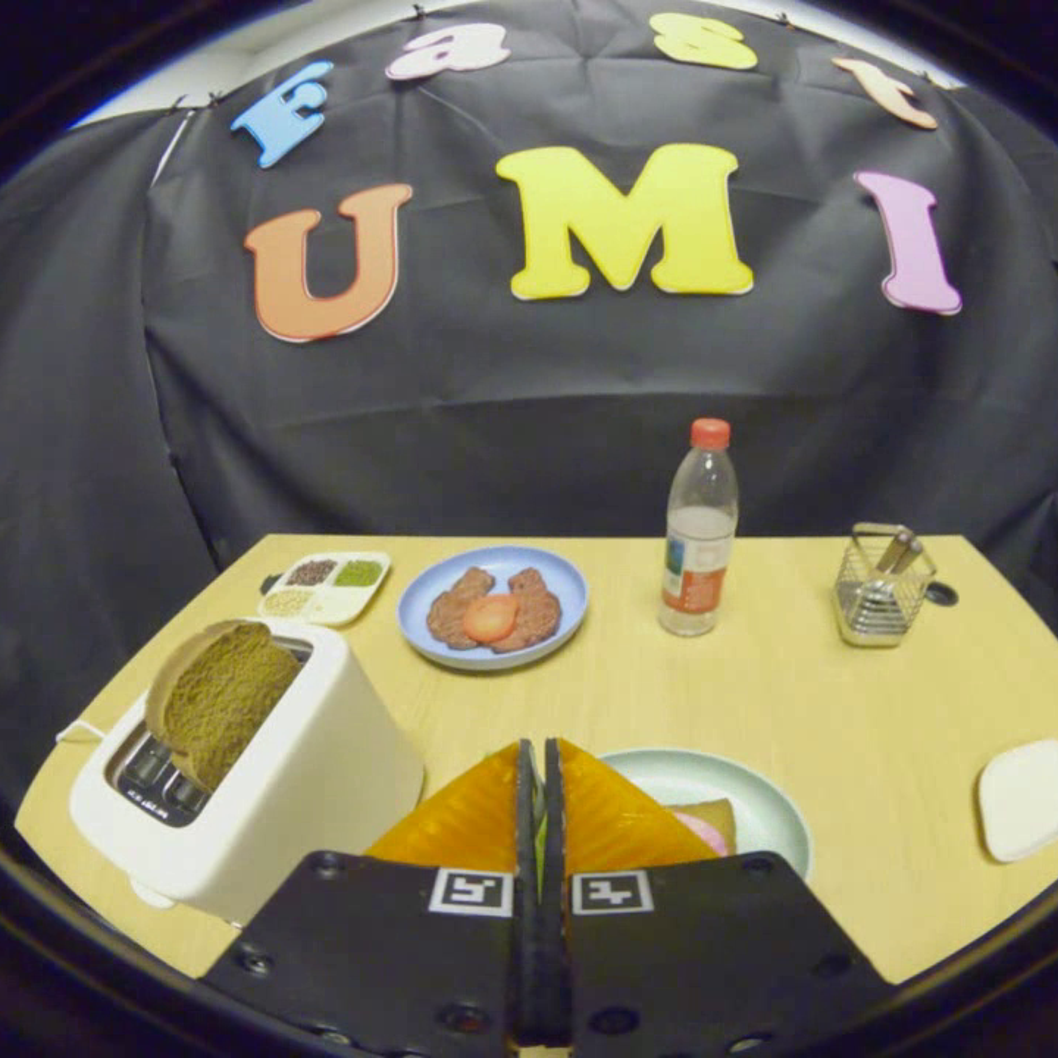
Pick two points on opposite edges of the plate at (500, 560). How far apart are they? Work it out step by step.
True span ≈ 20.9 cm
Edges: (401, 624), (586, 593)
Span in the image = √((586 − 401)² + (624 − 593)²) = 188 px
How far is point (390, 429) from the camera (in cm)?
72.8
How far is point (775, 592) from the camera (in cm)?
51.5
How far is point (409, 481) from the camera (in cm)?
77.1
